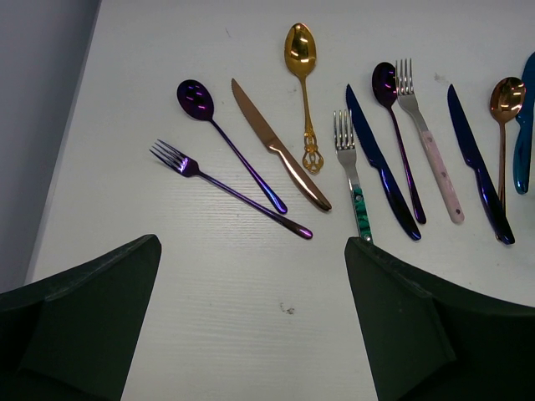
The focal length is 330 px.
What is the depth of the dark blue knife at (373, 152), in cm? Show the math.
True size ≈ 19.8 cm
Opposite edges: (346, 95), (415, 240)
Size in pixels = √((415 - 346)² + (240 - 95)²) = 161 px
Depth = focal length × true size / size in pixels = 330 × 19.8 / 161 = 40.6 cm
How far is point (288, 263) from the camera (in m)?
0.360
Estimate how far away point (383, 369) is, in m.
0.104
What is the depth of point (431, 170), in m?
0.388
